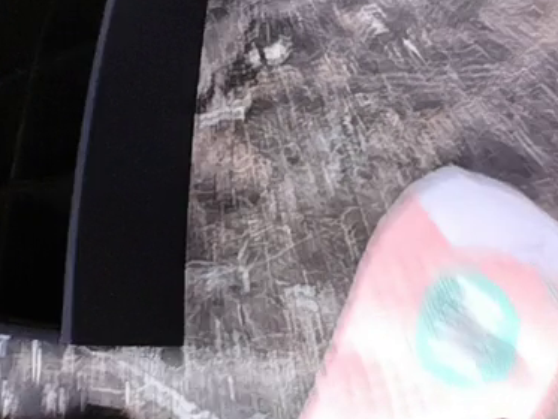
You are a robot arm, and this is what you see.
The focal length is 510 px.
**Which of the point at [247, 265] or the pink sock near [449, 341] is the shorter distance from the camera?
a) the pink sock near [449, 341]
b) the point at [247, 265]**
a)

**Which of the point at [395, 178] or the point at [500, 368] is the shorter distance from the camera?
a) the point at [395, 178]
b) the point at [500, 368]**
b)

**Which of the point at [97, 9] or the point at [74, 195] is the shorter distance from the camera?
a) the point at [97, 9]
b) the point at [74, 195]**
b)

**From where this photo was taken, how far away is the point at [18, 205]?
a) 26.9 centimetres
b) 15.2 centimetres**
a)

